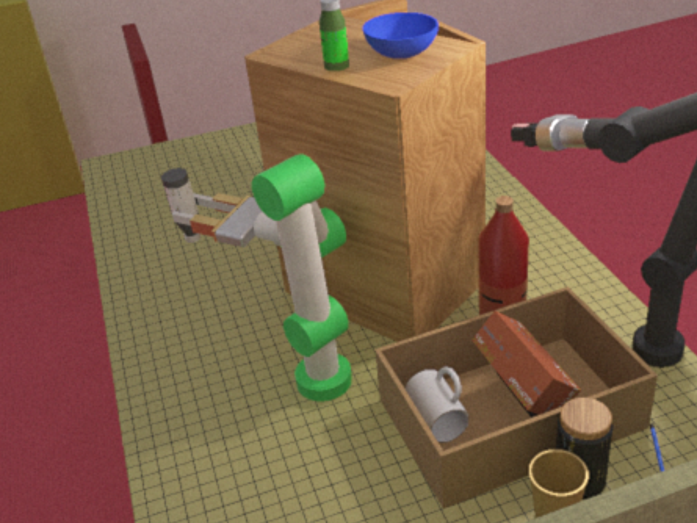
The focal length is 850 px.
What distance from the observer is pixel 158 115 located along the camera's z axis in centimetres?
273.2

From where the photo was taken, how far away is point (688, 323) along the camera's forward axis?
8.411 feet

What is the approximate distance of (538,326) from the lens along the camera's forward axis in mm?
1545

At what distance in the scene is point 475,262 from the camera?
1.695 metres

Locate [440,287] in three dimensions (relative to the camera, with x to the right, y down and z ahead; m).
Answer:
(0.177, 0.049, 1.613)

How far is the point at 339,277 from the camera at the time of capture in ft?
5.402

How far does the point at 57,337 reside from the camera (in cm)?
280.7

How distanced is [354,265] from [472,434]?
38.6cm

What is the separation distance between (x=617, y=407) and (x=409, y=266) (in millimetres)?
424

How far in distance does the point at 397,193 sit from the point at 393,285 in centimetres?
20.6

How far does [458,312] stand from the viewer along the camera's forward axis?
1.686m

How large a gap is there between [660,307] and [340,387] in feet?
1.890

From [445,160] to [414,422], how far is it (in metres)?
0.458

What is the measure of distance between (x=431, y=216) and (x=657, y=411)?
0.510 meters

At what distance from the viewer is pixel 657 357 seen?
148.9 centimetres

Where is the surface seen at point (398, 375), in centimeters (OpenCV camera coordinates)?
(8.8, 19.8, 148.2)

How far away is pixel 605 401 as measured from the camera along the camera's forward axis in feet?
4.305

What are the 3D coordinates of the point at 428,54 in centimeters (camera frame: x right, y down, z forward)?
(13.6, -35.4, 143.9)
